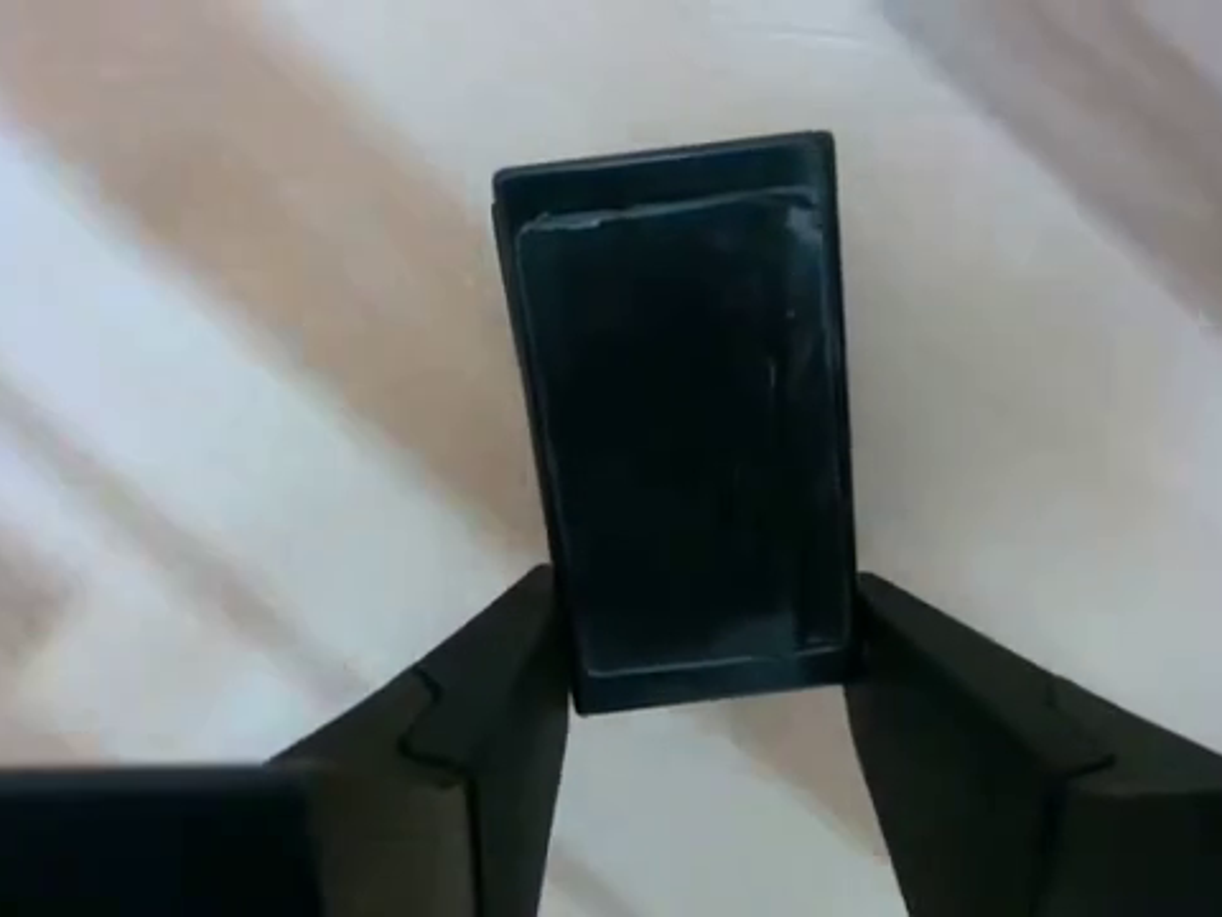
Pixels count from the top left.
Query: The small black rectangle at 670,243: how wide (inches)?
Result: Approx. 1.2 inches.
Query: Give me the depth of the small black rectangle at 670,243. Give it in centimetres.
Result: Approx. 7.9 centimetres.
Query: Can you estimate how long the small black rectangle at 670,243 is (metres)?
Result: Approx. 0.057 metres.
